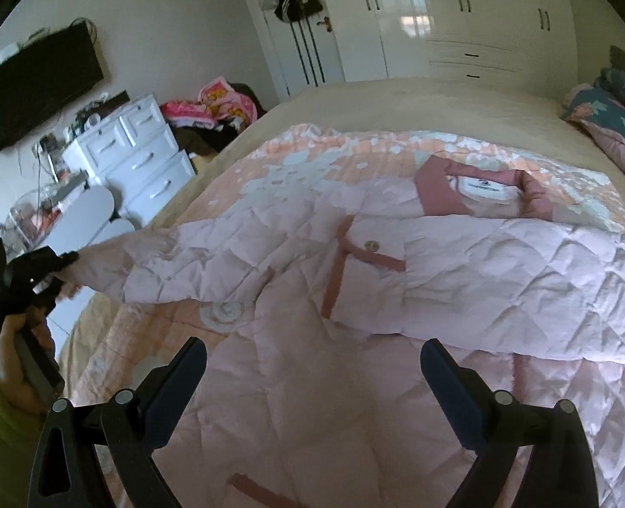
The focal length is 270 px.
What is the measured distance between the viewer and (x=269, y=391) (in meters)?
0.215

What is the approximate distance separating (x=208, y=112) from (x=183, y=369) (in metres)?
1.826

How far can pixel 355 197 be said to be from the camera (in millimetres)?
386

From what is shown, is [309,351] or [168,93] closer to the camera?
[309,351]

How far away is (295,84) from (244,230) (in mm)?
3163

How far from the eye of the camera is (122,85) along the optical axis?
1112 mm

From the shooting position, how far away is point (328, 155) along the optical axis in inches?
22.68

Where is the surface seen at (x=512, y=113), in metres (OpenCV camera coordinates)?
(0.739, -0.536, 0.673)

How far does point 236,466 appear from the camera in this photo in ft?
0.537

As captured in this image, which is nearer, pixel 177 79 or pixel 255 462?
pixel 255 462

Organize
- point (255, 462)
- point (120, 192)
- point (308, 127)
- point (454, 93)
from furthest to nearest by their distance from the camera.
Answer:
point (120, 192) → point (454, 93) → point (308, 127) → point (255, 462)

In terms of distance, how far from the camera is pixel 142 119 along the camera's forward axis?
3.532ft

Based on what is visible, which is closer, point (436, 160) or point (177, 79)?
point (436, 160)

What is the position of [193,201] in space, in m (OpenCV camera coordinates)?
(-0.272, -0.121, 0.555)

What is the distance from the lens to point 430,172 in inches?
14.76

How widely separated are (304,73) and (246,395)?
3.316m

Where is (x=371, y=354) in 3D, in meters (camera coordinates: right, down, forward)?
(0.054, 0.091, 0.224)

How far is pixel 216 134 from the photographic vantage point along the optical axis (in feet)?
4.786

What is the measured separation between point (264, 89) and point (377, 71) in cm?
139.1

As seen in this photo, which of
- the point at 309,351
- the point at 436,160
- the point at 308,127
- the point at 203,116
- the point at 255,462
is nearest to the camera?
the point at 255,462

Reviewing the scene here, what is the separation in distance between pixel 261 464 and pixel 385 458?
10.0cm

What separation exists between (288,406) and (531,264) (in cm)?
28.1

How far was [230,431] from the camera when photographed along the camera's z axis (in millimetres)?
189
